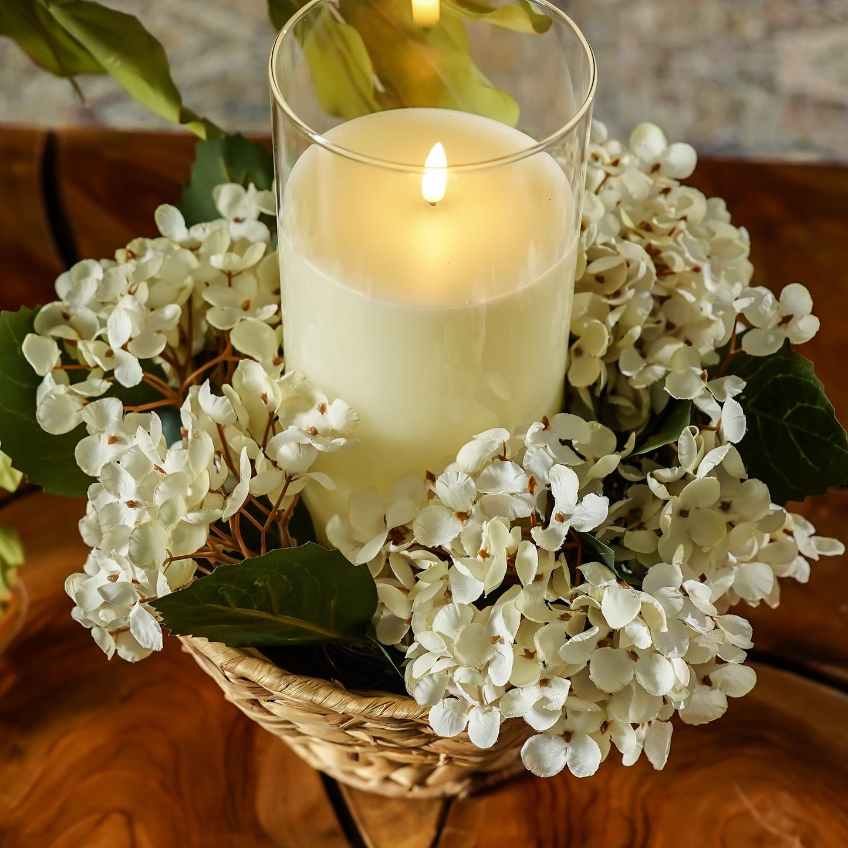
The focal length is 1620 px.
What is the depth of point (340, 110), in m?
0.555
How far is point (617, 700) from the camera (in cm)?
49.4
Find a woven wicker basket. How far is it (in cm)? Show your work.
Position in the image: (358, 728)
Edge pixels: (183, 647), (504, 779)
Span in the image = sqrt((504 - 183)**2 + (779 - 647)**2) = 347 px
Real span ~ 11.5 cm
Depth = focal length * real span / span in the image = 1620 * 11.5 / 347 = 53.7 cm
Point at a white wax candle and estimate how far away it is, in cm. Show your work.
Position in the image: (425, 291)
Edge pixels: (384, 489), (445, 112)
Span in the image = sqrt((445 - 384)**2 + (489 - 112)**2) = 382 px
Real span ~ 11.8 cm
Depth = focal length * real span / span in the image = 1620 * 11.8 / 382 = 50.0 cm
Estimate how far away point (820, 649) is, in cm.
63.0
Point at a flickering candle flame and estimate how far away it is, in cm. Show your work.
Position in the image: (435, 175)
Edge pixels: (431, 205), (439, 142)
Span in the image = sqrt((439 - 431)**2 + (205 - 142)**2) = 64 px
Real span ~ 1.9 cm
Depth = focal length * real span / span in the image = 1620 * 1.9 / 64 = 48.1 cm
